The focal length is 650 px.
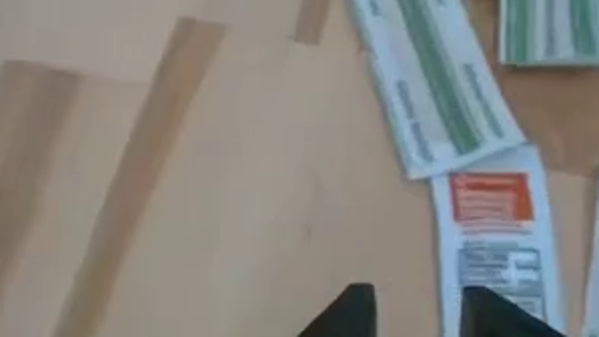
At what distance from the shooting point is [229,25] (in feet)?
0.671

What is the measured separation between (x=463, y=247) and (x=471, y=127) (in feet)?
0.122

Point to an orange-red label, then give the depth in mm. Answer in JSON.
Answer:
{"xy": [491, 197], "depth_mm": 174}

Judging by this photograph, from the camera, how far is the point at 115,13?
20.8cm

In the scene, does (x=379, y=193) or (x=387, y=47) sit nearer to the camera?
(x=379, y=193)

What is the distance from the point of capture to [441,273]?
0.165 meters

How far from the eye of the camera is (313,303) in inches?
6.43

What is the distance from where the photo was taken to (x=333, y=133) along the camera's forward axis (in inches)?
7.31

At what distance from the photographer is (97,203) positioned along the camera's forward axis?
179 millimetres

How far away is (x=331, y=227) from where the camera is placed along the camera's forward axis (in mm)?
172

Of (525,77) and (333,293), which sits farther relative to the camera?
(525,77)

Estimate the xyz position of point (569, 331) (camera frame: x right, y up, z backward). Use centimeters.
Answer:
(6.8, -4.1, -15.6)

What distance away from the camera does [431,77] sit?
0.632 ft

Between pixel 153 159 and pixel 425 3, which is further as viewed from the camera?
pixel 425 3

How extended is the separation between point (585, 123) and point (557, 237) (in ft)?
0.125

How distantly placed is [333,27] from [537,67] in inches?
2.50

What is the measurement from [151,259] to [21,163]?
47mm

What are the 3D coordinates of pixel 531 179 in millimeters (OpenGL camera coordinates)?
(65, -3, -176)
